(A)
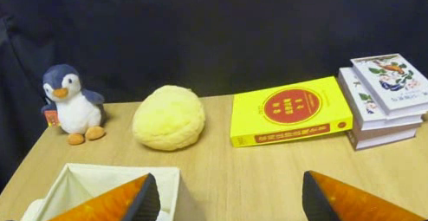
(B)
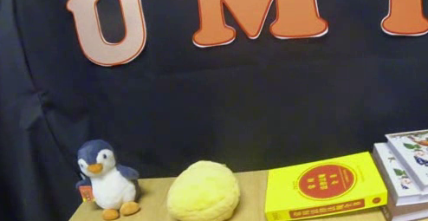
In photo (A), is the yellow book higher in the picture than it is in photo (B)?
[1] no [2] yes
2
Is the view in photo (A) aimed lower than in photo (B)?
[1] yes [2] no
1
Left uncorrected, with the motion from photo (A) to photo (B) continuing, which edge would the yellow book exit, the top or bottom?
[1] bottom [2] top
1
